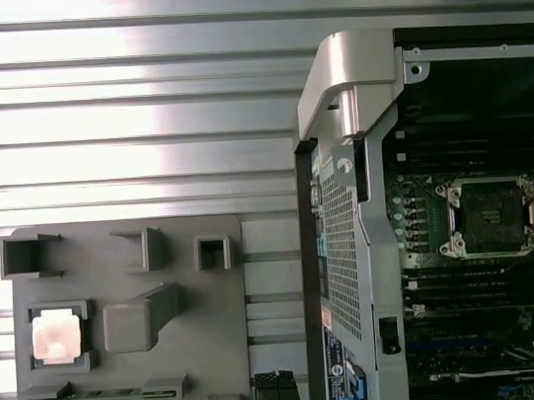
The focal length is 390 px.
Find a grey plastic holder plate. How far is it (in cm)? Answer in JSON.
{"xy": [202, 346], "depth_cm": 37.0}
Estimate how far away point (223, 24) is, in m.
0.386
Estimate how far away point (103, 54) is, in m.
0.383
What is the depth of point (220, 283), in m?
0.373
